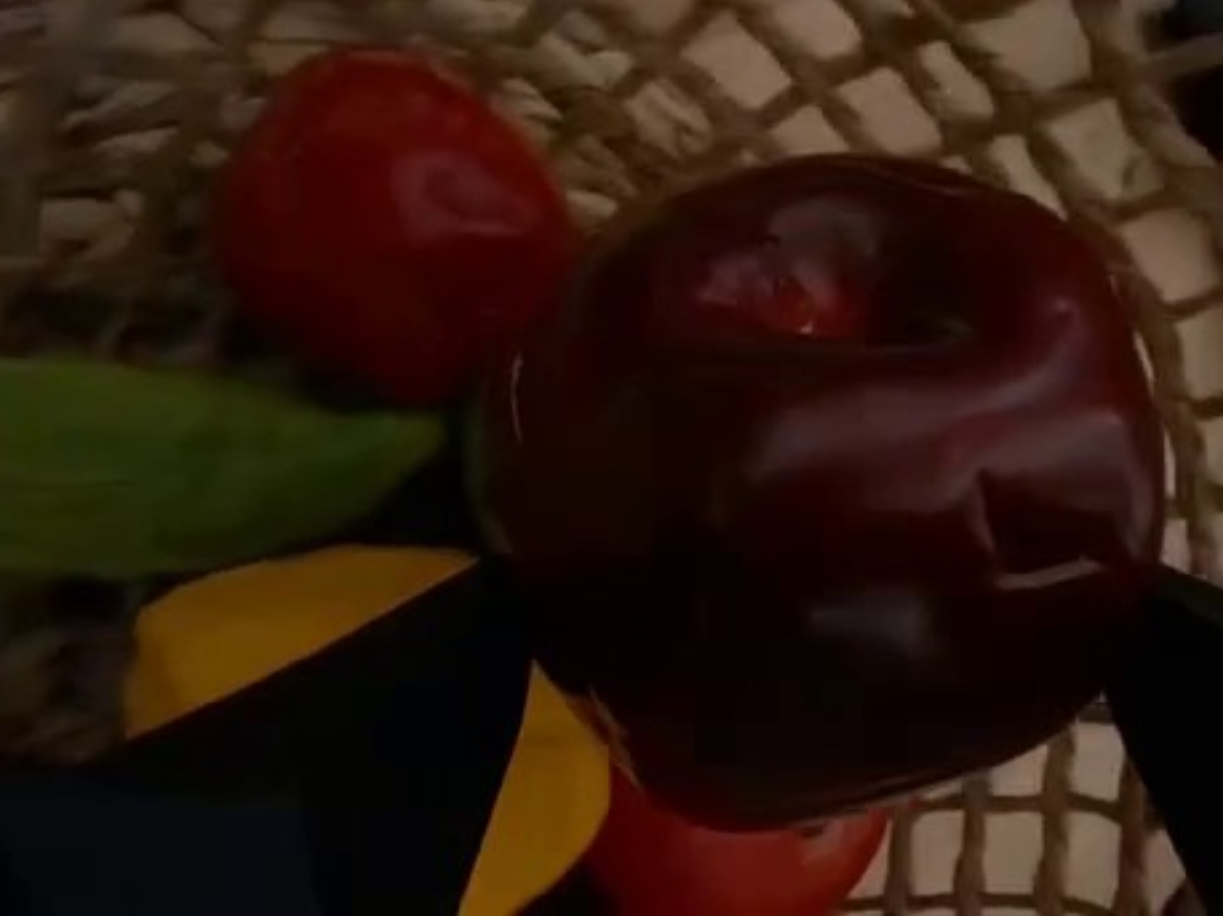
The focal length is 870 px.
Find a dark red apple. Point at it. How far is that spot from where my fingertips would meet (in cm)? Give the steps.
Where the fingertips would meet: at (823, 594), depth ≈ 11.0 cm
Dark red apple: at (815, 476), depth ≈ 7.6 cm
Ahead = object depth - fingertip depth = 7.6 - 11.0 = -3.4 cm
Right of the fingertips ≈ -0.4 cm
Down from the fingertips ≈ -1.6 cm
Distance = √(ahead² + right² + down²) = √((-3.4)² + (-0.4)² + (-1.6)²) = 3.8 cm
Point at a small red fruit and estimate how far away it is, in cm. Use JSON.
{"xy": [388, 209], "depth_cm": 14.9}
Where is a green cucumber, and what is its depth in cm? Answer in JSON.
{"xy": [113, 463], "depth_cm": 14.4}
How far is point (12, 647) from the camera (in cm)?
16.0
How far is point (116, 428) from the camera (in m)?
0.144
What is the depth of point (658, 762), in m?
0.092
